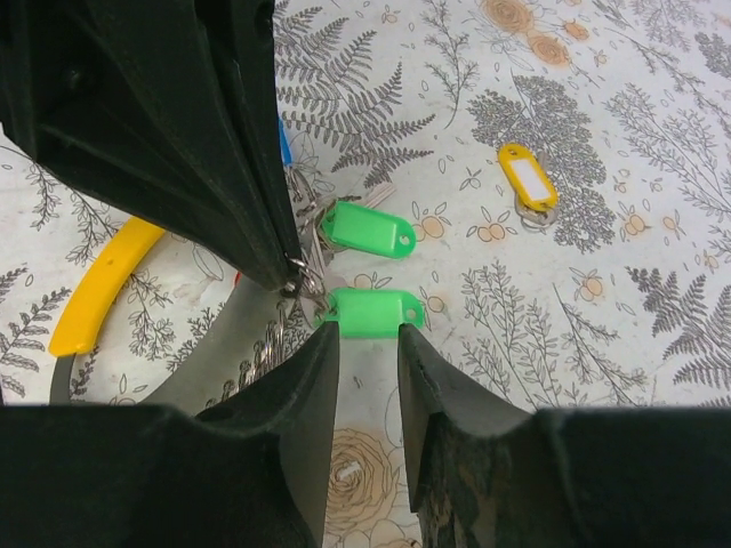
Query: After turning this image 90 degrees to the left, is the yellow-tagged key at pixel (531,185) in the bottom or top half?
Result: top
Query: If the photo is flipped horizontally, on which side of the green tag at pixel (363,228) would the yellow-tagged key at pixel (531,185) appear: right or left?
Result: left
